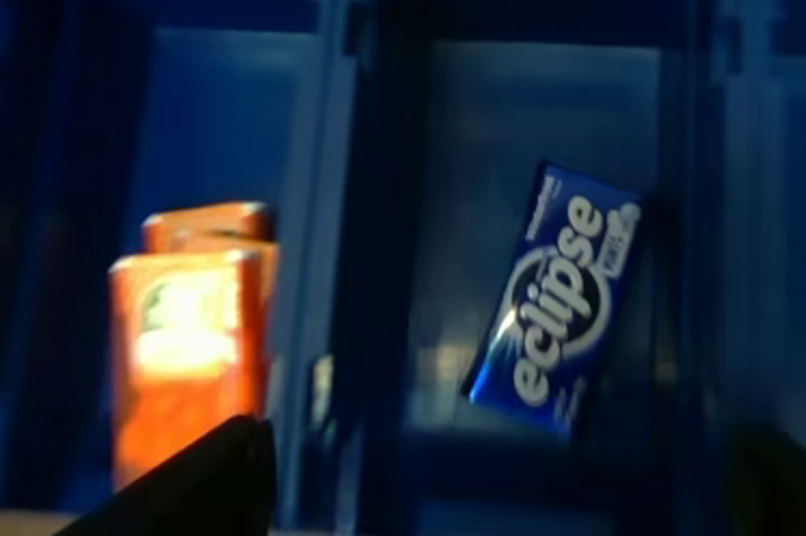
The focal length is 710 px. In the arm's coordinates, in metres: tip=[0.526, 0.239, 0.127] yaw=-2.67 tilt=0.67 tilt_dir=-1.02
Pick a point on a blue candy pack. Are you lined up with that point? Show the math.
Blue candy pack: pixel (556, 329)
Going straight down, the gripper lands at: (532, 374)
Offset right in the image ≈ 0.007 m
Offset up in the image ≈ 0.013 m
Image right, in the arm's axes = (cos(yaw), sin(yaw)) = (cos(-2.67), sin(-2.67)) = (-0.891, -0.454)
Image up, in the arm's axes = (-sin(yaw), cos(yaw)) = (0.454, -0.891)
Move = offset right × image right + offset up × image up = 0.007 × (-0.891, -0.454) + 0.013 × (0.454, -0.891) = (0.000, -0.015) m
Goal = tip + move = (0.526, 0.239) + (0.000, -0.015) = (0.526, 0.224) m
Distance to move = √(0.000² + (-0.015)²) = 0.015 m
Lined up (within 0.02 m)? 0.015 < 0.02, so yes
